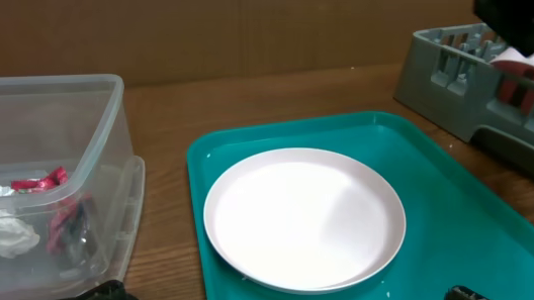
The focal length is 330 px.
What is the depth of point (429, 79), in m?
0.49
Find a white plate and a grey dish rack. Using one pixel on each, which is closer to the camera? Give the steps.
White plate: pixel (304, 216), depth ≈ 32.1 cm
Grey dish rack: pixel (451, 81), depth ≈ 46.4 cm
Compare the depths: 32.1 < 46.4
Closer: white plate
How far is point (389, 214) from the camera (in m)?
0.32
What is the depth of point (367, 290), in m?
0.27
